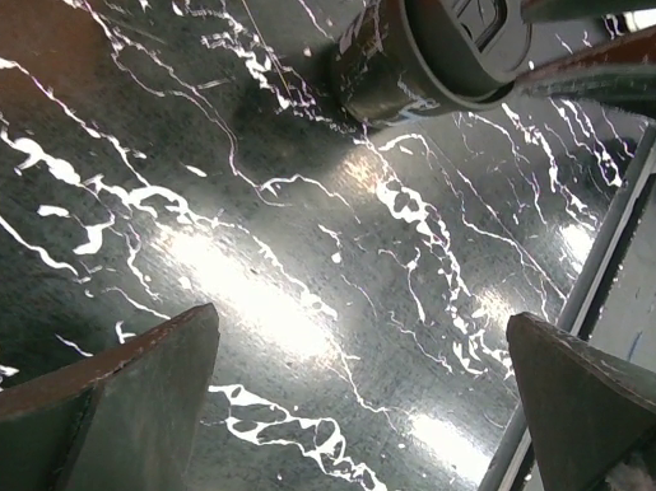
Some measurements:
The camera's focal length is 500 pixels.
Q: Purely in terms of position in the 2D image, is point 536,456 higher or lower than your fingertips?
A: lower
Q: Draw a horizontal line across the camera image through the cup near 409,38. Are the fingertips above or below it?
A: below
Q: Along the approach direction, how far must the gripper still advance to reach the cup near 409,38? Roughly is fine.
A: 5 inches
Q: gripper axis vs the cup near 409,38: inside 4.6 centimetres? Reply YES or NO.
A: YES
